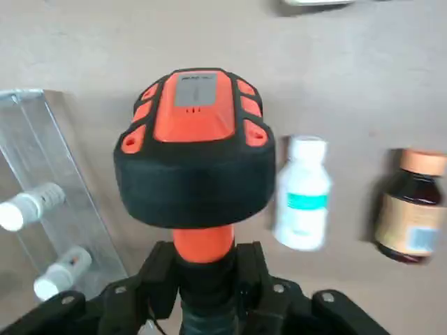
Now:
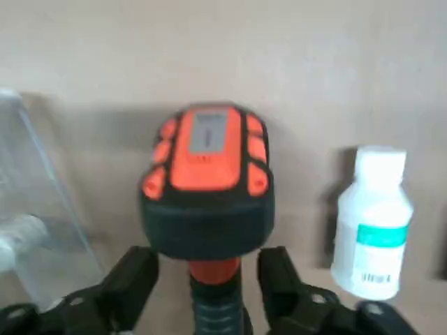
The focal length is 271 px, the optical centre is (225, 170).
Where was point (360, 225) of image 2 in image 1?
[288, 193]
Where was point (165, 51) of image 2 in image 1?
[150, 59]
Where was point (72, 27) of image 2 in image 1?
[81, 41]
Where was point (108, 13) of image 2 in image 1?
[108, 31]
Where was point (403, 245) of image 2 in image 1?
[322, 209]
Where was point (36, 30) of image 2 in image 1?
[56, 43]
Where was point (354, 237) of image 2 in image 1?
[286, 203]
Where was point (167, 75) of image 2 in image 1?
[152, 78]
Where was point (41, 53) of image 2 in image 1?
[59, 60]
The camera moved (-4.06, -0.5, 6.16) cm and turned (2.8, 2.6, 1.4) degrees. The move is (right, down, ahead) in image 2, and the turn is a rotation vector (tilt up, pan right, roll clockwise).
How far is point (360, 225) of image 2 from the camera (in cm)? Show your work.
Match in image 1: (288, 193)
Lens distortion: small
Without the rotation = (288, 193) rotated by (-2.8, -2.6, -1.4) degrees = (276, 205)
Shift in x = 276 - 360 = -84 px
Pixels from centre = 276 - 225 = 51 px
Depth = (focal length * move right - pixels from centre * move ahead) / shift = (271 * (-4.06) - 51 * 6.16) / (-84) = (-1100.26 - 314.16) / (-84) = -1414.42 / (-84) = 16.8 cm
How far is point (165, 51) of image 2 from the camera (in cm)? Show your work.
Match in image 1: (150, 59)
Lens distortion: small
Without the rotation = (150, 59) rotated by (-2.8, -2.6, -1.4) degrees = (136, 75)
Shift in x = 136 - 165 = -29 px
Pixels from centre = 136 - 225 = -89 px
Depth = (focal length * move right - pixels from centre * move ahead) / shift = (271 * (-4.06) - (-89) * 6.16) / (-29) = (-1100.26 - (-548.24)) / (-29) = -552.02 / (-29) = 19.0 cm
